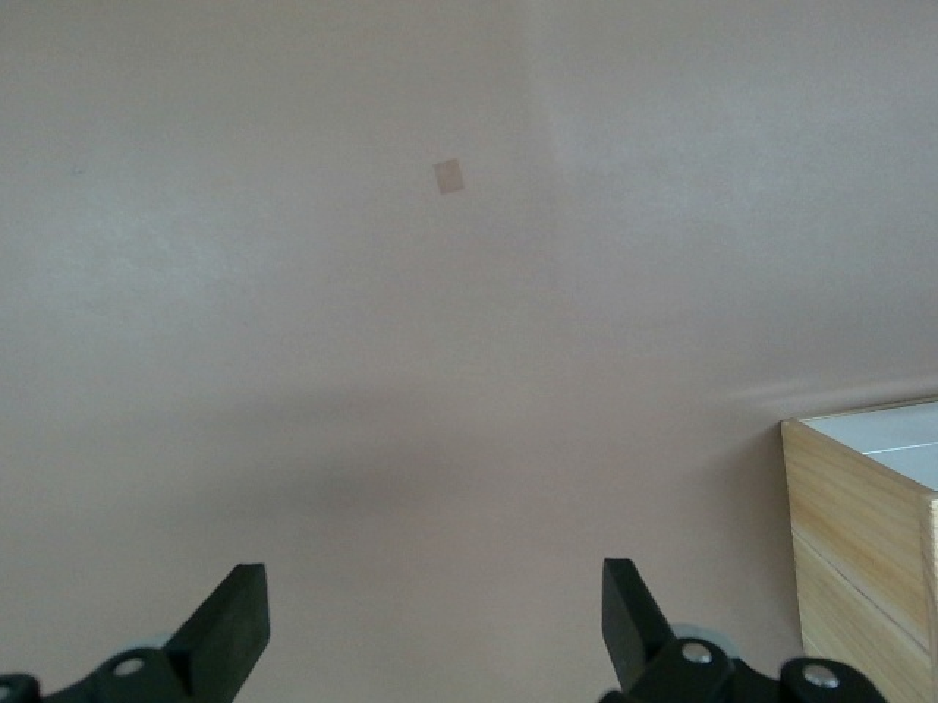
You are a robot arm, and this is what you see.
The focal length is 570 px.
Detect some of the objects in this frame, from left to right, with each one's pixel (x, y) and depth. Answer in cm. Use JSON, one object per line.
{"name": "small beige square", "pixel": [449, 177], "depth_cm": 53.8}
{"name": "light wooden box", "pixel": [863, 484], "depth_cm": 43.2}

